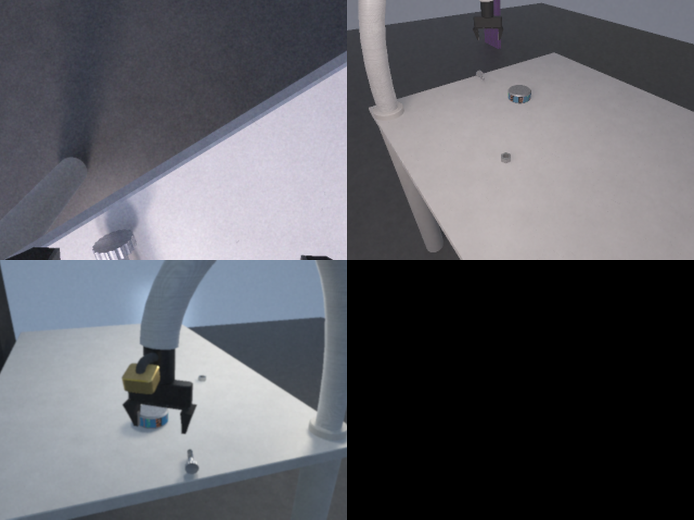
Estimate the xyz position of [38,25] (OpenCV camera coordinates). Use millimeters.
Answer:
(-369, -288, 1071)

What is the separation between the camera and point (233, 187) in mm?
258

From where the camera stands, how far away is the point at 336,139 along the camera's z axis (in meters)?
0.248

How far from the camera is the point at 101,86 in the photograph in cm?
110.4

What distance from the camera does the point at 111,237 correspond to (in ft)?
0.848

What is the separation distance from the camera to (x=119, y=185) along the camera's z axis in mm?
1170

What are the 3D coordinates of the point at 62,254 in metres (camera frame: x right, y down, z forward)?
(-0.079, 0.090, 0.273)

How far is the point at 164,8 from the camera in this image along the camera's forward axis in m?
1.052

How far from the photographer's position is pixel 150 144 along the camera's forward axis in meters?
1.138

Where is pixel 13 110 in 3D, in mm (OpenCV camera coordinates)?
(-466, -54, 1127)

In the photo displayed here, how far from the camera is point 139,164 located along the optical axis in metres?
1.153

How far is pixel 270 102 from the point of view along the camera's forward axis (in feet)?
0.847
